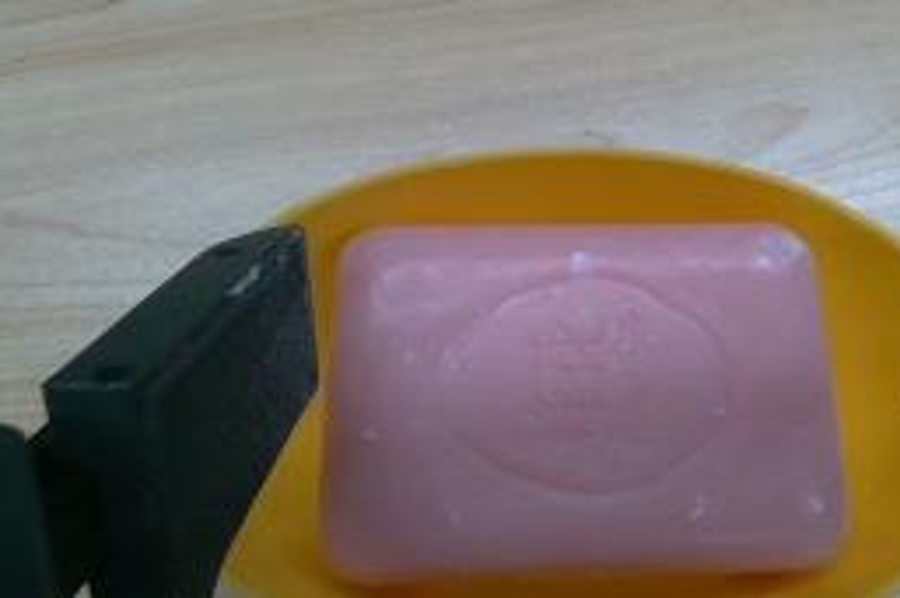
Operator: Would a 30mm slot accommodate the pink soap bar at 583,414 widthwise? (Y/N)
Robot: N
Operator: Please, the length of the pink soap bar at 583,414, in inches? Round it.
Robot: around 3in
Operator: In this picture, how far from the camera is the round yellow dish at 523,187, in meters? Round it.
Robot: around 0.13m
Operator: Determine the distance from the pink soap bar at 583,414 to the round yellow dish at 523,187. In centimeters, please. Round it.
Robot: around 4cm
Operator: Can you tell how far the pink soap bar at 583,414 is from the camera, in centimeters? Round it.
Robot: around 11cm
